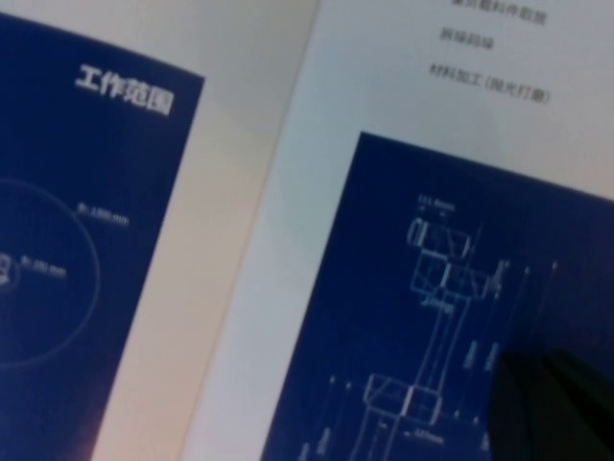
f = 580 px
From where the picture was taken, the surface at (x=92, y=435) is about 4.8 in away.
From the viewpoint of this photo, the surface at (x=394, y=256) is 4.6 in away.
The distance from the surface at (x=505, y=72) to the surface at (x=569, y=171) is 0.9 in.
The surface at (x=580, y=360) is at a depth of 4.5 in.
